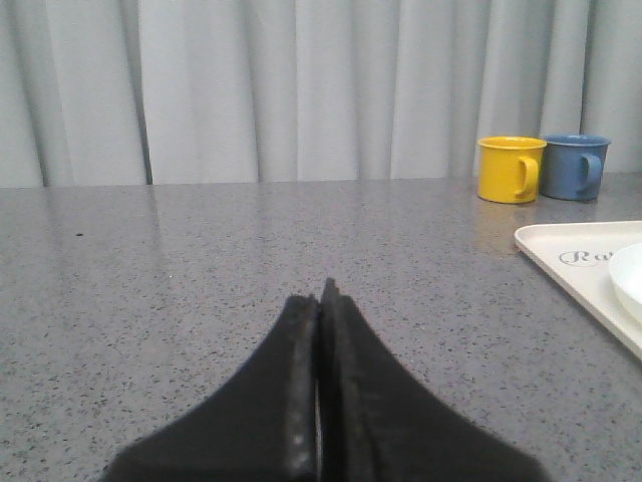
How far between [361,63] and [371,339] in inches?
24.54

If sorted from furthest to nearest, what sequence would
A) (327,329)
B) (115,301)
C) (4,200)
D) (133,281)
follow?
(4,200) > (133,281) > (115,301) > (327,329)

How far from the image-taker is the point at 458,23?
0.658 metres

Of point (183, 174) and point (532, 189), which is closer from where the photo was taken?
point (532, 189)

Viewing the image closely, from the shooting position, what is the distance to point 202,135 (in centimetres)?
67.5

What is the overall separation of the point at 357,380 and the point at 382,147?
64.7 cm

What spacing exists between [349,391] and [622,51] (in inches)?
30.10

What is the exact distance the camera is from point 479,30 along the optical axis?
664 mm

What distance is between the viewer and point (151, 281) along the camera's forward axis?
15.48 inches

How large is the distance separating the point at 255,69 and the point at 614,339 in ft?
1.736

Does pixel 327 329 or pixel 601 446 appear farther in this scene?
pixel 601 446

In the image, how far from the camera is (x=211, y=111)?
2.182 feet

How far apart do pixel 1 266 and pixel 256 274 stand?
228 mm

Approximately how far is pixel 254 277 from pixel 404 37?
417 millimetres

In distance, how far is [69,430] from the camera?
0.237 metres

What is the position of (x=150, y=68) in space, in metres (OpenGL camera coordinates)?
(-0.223, 0.195, -0.646)

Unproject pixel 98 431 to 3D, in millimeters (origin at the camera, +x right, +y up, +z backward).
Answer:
(-106, -101, -235)

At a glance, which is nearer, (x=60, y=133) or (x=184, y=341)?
(x=184, y=341)

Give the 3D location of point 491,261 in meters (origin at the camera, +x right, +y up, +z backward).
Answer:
(0.142, -0.036, -0.413)

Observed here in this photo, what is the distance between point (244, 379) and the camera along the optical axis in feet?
0.250

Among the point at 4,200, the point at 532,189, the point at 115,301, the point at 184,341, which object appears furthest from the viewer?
the point at 4,200

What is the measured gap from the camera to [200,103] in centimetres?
66.1

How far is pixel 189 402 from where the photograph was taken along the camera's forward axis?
0.254 meters
